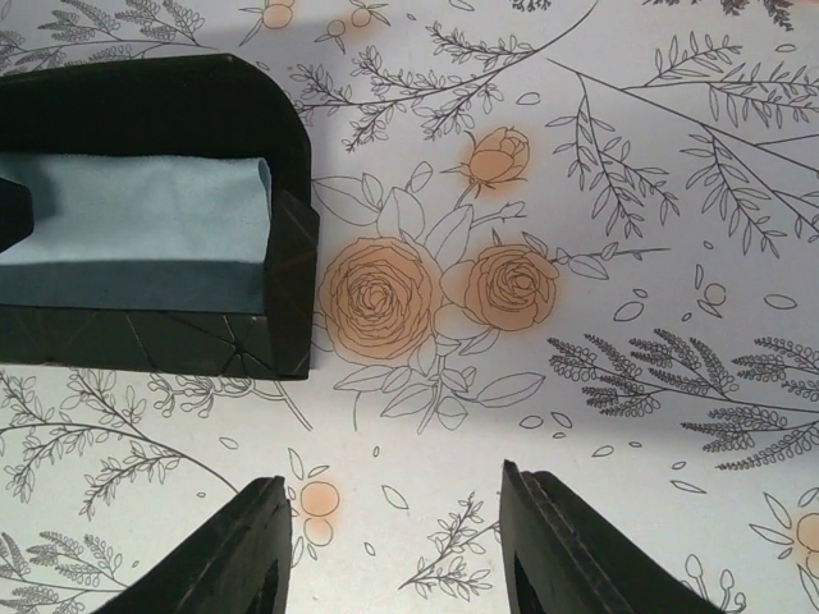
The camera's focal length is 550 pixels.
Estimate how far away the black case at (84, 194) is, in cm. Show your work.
Actual size ≈ 8.3 cm
Opposite edges: (84, 65), (84, 366)
Apparent size = 366 - 65 = 301 px
Depth = focal length * actual size / apparent size = 550 * 8.3 / 301 = 15.2 cm
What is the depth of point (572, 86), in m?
0.165
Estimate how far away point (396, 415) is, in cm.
16.9
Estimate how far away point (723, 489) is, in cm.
14.9
